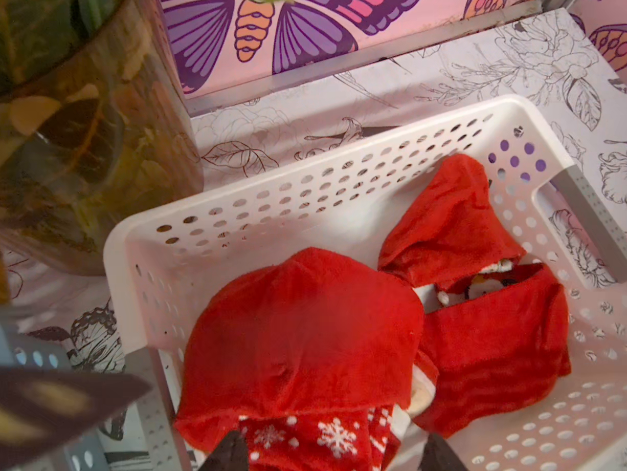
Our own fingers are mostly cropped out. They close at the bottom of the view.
hand-frame displacement to the white basket at column 333, row 201 (millimeters; count right and up and forward as positive) ... -2, +3, +192
